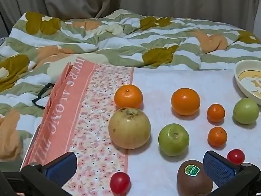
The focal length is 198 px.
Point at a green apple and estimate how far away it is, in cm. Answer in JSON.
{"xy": [173, 139], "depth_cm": 30.3}
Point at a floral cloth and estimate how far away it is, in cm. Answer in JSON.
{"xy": [97, 125], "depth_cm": 38.3}
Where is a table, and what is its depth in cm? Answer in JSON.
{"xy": [259, 136], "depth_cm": 34.8}
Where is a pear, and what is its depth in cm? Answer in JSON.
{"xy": [130, 128], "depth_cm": 30.9}
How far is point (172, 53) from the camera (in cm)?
90.2
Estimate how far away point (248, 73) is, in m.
0.495
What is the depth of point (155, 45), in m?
1.003
